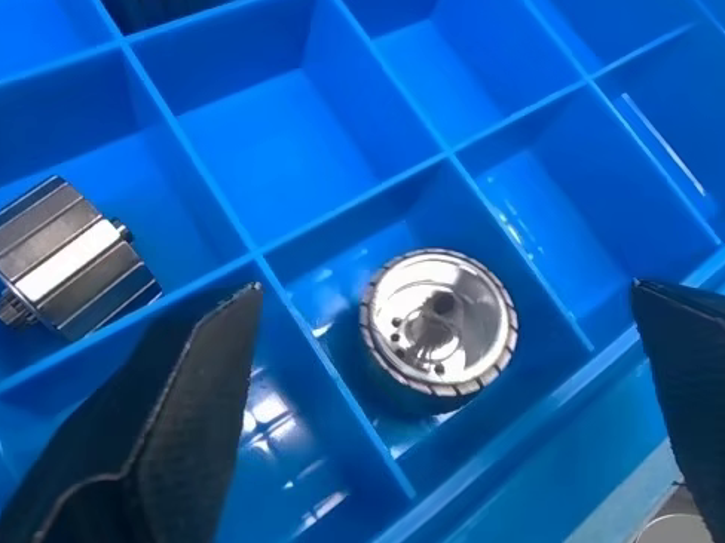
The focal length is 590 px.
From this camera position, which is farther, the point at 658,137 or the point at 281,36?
the point at 658,137

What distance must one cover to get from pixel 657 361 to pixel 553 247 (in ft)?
0.278

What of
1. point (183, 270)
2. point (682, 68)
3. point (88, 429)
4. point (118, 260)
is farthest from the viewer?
point (682, 68)

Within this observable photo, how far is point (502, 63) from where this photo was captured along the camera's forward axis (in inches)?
7.04

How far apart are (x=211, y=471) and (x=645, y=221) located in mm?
135

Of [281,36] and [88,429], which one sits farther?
[281,36]

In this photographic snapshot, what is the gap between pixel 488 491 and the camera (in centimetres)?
10.2

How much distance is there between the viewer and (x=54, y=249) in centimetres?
11.9

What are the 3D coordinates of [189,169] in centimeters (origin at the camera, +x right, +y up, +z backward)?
(-3.9, 2.3, -13.3)

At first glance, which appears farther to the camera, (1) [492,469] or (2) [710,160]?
(2) [710,160]

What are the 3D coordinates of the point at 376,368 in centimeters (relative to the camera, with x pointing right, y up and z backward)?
(0.3, -2.2, -13.2)

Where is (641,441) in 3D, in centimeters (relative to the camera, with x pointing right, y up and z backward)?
(5.2, -3.2, -10.8)

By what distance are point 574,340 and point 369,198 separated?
0.185ft

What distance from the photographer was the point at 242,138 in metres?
0.166

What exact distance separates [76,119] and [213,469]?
101 millimetres

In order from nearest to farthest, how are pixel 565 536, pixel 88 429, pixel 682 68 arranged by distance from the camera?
pixel 88 429 → pixel 565 536 → pixel 682 68

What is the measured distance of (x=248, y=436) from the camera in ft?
0.445

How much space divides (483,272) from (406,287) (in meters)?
0.019

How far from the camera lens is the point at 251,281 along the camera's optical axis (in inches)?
4.90

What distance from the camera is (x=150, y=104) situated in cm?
13.4

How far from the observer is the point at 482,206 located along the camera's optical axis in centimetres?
14.0

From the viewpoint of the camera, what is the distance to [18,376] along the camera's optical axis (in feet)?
0.333

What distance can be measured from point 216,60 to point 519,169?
95mm
